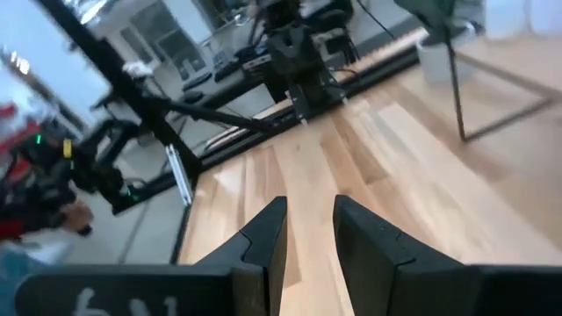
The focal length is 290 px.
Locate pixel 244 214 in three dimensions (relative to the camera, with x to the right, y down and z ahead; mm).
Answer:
(-77, 101, 538)

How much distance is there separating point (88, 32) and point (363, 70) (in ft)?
2.005

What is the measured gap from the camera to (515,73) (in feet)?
0.852

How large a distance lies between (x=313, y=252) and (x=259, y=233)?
34.6 centimetres

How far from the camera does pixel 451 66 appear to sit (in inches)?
13.83

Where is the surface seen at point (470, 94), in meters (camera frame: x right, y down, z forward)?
(0.322, -0.116, 0.493)

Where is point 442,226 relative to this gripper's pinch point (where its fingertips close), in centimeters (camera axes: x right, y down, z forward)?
(17.7, 6.0, 23.0)

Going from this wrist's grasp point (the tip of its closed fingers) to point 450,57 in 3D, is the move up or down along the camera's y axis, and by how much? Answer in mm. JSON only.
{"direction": "up", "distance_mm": 145}

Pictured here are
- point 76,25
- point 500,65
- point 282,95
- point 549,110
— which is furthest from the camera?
point 282,95

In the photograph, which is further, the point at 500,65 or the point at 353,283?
the point at 500,65

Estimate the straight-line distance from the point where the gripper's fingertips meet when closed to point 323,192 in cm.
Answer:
37.7

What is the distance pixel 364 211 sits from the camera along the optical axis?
88mm

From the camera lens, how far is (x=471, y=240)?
31.1 centimetres

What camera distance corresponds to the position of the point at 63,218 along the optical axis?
1.969ft

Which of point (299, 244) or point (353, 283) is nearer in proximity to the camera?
point (353, 283)

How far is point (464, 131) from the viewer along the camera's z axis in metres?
0.411

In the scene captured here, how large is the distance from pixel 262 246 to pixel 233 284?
0.032 meters

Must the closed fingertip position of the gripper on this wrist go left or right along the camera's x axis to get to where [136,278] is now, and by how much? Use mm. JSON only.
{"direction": "left", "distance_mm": 29}

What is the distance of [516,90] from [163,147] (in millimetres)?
718

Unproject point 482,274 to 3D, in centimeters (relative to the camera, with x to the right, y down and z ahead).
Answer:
(2.6, 1.5, 3.7)

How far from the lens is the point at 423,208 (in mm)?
369

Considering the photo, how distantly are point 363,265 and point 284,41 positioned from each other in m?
0.428

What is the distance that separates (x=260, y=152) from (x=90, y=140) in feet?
1.471

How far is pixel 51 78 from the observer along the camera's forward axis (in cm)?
346.4

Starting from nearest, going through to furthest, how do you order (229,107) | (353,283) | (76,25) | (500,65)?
(353,283) → (500,65) → (76,25) → (229,107)

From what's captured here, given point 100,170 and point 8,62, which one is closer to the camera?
point 100,170

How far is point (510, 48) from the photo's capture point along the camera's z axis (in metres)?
0.288
